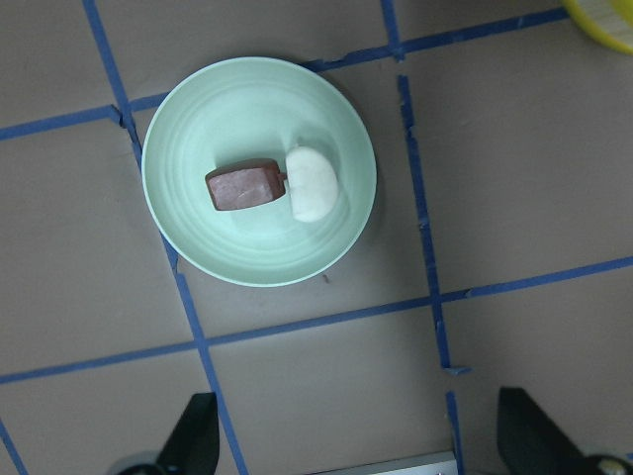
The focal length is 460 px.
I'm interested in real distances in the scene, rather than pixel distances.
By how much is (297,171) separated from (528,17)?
232 mm

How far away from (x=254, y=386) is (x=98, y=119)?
298 mm

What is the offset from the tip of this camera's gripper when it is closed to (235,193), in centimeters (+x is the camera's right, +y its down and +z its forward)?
(-8.0, -9.5, 21.1)

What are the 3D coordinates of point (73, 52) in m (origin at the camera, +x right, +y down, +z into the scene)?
(-0.205, -0.155, 0.381)

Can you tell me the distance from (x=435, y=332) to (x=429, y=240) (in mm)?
99

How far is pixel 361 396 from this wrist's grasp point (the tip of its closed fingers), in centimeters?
34.7

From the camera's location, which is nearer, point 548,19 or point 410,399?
point 548,19

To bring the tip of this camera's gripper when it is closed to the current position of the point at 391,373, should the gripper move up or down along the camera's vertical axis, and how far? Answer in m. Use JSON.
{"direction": "down", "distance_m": 0.083}

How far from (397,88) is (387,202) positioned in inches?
3.95

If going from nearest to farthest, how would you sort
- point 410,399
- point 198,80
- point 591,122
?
point 198,80
point 591,122
point 410,399

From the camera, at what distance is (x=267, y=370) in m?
0.476

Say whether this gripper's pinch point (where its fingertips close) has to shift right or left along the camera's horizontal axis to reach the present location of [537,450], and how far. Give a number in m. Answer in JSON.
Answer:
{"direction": "right", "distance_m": 0.045}

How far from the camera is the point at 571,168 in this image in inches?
16.56

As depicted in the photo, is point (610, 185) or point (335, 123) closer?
point (335, 123)

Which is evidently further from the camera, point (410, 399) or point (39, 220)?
point (410, 399)

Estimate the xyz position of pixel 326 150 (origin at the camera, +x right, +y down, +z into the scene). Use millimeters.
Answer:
(7, -78, 404)

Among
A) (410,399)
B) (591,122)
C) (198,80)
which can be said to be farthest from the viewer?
(410,399)

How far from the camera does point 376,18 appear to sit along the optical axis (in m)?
0.380

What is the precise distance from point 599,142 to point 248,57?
1.046 feet

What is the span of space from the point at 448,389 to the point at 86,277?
384 mm

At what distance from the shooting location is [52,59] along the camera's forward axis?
382 mm

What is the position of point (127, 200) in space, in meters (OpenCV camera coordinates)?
(-0.176, -0.036, 0.419)

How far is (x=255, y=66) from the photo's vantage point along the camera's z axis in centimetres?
36.8

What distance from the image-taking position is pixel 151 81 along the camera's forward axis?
39.0cm

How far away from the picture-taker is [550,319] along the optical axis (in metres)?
0.465

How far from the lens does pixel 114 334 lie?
1.507ft

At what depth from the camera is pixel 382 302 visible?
0.456 meters
